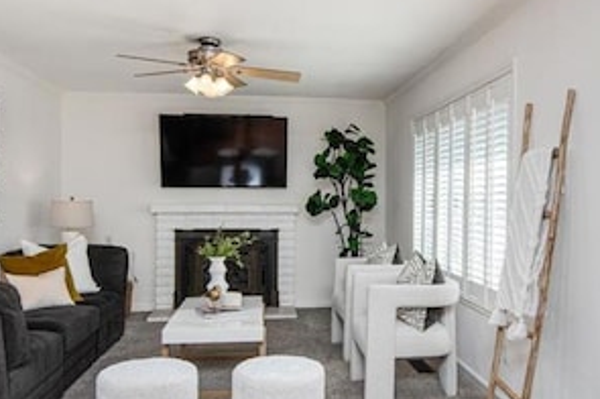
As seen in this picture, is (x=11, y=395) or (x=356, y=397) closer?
(x=11, y=395)

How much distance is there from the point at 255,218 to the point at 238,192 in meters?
0.38

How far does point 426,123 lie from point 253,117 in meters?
2.21

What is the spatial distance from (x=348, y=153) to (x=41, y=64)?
131 inches

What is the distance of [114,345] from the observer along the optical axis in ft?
17.1

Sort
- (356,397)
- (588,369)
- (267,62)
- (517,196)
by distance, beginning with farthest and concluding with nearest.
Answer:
(267,62), (356,397), (517,196), (588,369)

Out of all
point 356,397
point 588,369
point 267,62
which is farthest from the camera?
point 267,62

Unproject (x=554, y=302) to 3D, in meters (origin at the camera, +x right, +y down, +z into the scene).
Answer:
(1.35, 0.54, 3.00)

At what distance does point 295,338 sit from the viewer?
5.46m

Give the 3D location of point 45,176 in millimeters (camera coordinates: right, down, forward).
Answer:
(-2668, -256, 6285)

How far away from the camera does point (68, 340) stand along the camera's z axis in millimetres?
3919

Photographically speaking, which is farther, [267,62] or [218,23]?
[267,62]

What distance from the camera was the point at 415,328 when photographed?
3.74 m

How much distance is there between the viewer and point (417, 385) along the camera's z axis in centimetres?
404

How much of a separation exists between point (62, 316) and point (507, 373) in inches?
118

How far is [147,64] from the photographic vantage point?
17.5 ft

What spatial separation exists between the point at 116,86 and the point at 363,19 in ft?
11.4

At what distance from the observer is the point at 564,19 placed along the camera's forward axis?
114 inches

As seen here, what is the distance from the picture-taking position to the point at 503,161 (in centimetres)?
370

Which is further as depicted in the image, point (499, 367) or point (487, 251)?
point (487, 251)

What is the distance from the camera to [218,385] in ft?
13.2

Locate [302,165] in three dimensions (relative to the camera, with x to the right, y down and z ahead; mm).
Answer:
(47, -415, 7028)

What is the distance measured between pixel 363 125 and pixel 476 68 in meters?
3.03
